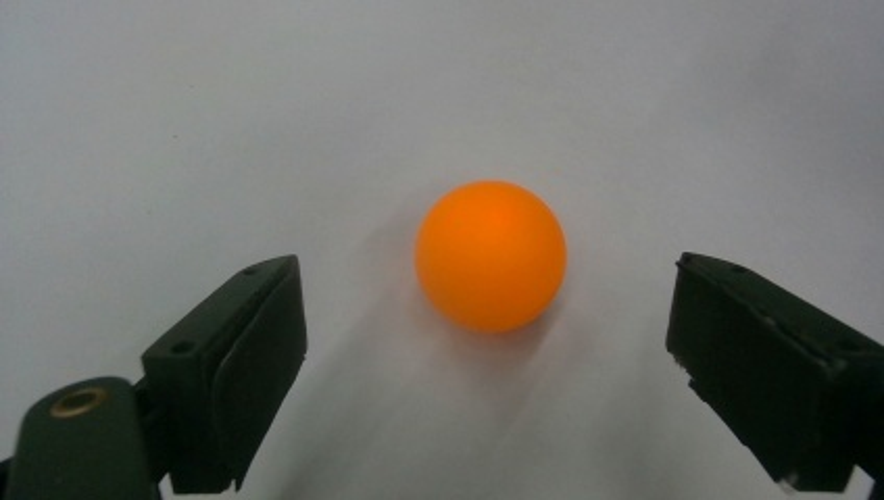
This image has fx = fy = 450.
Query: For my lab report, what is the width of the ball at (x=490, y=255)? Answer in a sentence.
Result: The physical width of the ball at (x=490, y=255) comes out to 3.7 cm.
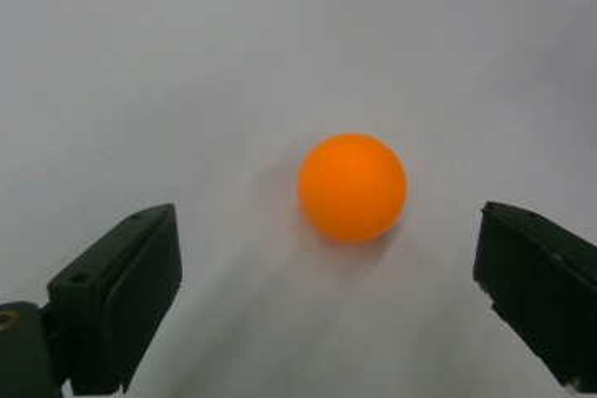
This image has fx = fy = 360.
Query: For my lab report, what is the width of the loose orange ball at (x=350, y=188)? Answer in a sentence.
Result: The physical width of the loose orange ball at (x=350, y=188) comes out to 3.8 cm.
